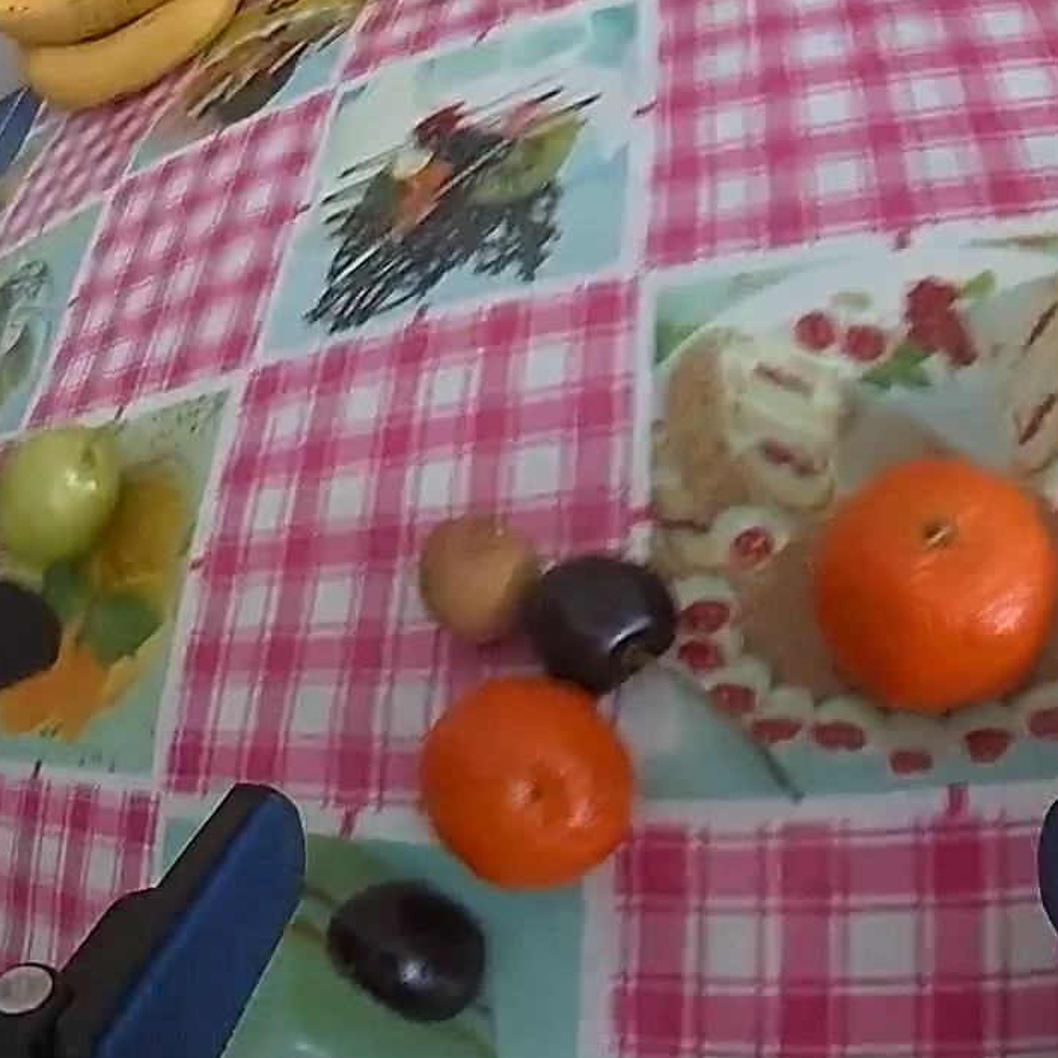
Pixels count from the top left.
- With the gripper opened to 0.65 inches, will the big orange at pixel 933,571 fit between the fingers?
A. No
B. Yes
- A. No
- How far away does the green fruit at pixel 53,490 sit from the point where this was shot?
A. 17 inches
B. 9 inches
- B. 9 inches
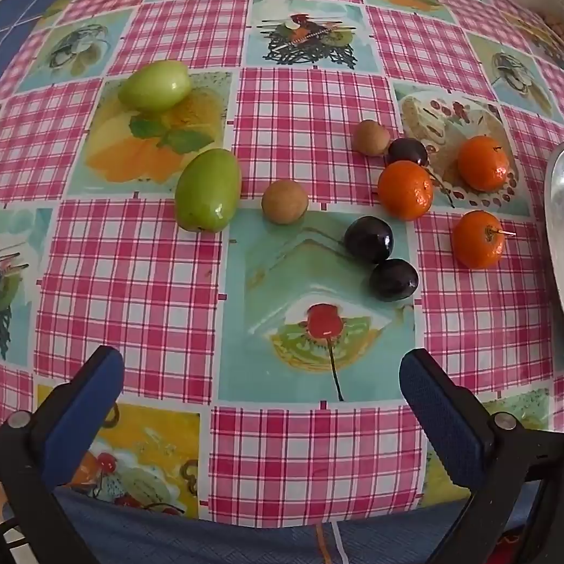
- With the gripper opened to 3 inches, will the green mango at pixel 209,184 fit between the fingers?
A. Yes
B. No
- A. Yes
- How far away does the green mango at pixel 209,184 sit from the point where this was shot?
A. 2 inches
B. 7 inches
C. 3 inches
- B. 7 inches
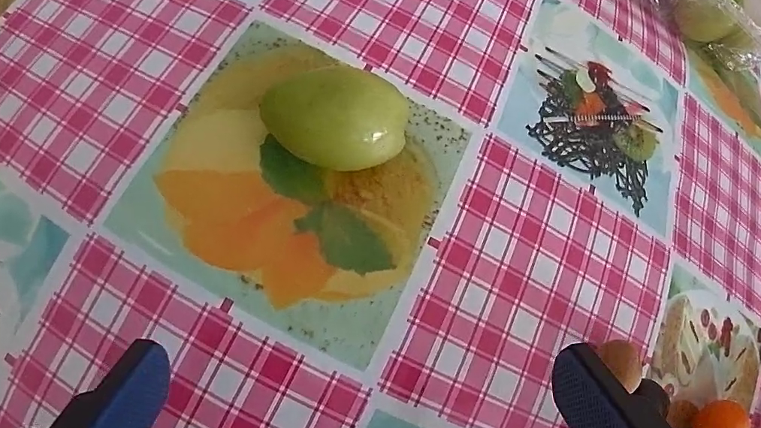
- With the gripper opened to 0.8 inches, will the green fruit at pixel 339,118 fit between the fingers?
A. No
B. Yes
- A. No
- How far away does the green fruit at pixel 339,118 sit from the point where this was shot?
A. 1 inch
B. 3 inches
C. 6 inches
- C. 6 inches
